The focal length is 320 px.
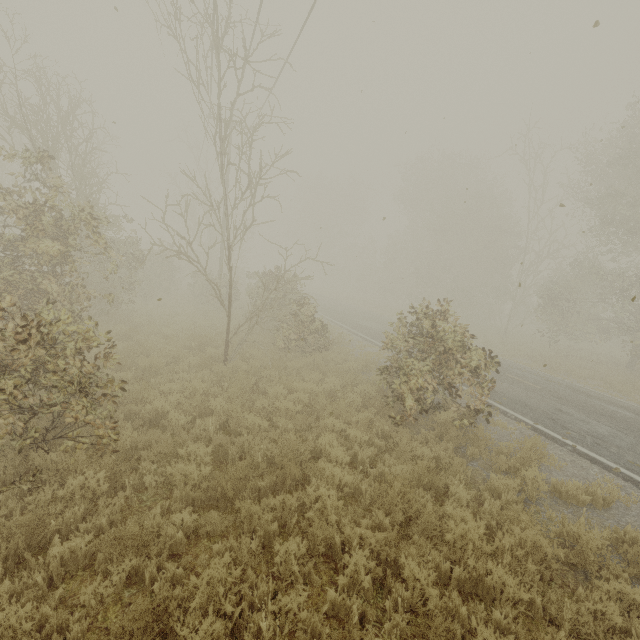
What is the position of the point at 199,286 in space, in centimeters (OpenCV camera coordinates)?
(-863, -240, 2291)

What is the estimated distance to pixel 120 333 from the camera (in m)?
12.4

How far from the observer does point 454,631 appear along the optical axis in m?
3.46

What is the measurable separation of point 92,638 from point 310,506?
2.92m

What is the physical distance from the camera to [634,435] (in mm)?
9367

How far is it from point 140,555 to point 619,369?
2445 cm

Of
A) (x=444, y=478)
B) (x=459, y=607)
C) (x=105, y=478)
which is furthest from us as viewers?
(x=444, y=478)

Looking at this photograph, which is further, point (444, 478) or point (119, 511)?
point (444, 478)

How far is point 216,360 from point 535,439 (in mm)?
9442

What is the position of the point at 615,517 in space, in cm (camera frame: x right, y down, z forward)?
(552, 369, 598)

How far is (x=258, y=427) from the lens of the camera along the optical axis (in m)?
7.03

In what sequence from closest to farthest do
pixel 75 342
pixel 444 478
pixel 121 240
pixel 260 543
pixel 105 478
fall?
pixel 260 543, pixel 105 478, pixel 75 342, pixel 444 478, pixel 121 240

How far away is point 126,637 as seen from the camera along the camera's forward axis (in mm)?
2910

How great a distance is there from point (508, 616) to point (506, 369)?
515 inches

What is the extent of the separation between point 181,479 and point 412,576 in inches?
136

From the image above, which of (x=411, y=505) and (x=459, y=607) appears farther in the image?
(x=411, y=505)

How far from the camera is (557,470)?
7.33 metres

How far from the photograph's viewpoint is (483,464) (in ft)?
23.5

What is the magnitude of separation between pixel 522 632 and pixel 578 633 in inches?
49.7

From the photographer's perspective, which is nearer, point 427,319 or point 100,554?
point 100,554

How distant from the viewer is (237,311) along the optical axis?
19250 millimetres

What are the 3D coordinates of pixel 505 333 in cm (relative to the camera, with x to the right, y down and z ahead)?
(1484, 108, 2559)

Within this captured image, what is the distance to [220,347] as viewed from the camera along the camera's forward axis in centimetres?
1293
